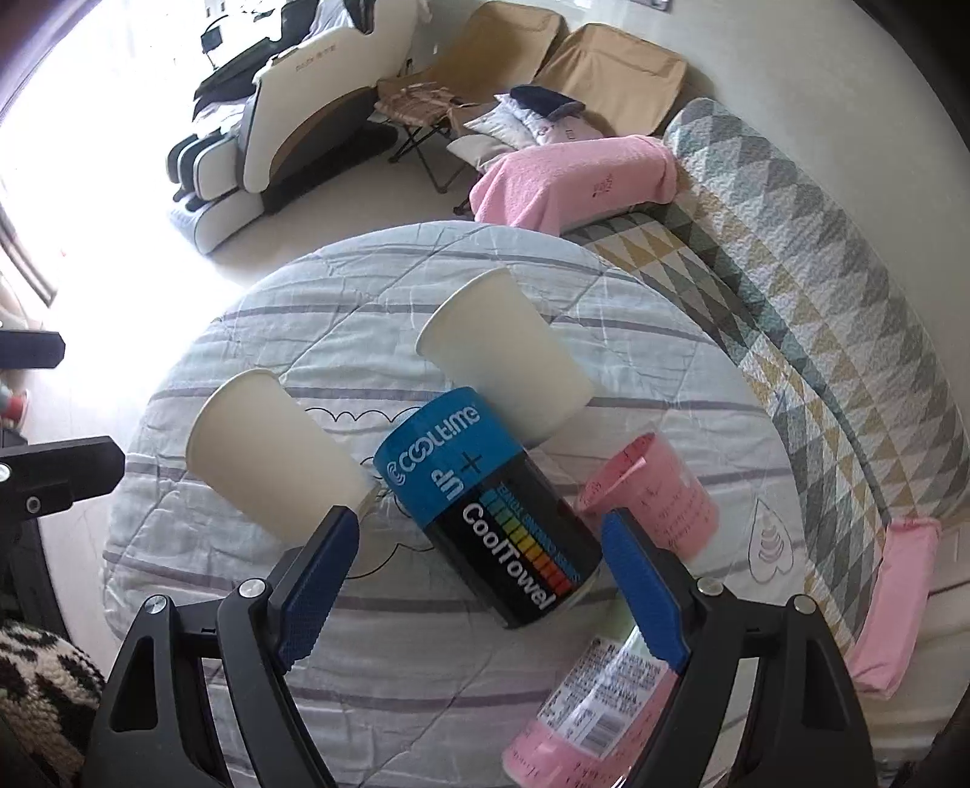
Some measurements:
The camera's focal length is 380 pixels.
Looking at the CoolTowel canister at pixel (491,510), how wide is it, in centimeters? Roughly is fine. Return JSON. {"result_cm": 6}
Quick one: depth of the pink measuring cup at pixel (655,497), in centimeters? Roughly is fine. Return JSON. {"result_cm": 16}
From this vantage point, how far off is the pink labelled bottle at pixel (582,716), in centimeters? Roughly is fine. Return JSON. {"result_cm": 12}
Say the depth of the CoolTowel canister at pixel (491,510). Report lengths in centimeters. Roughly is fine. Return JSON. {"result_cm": 15}
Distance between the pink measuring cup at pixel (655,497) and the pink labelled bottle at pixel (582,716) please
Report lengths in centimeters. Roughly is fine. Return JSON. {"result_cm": 11}
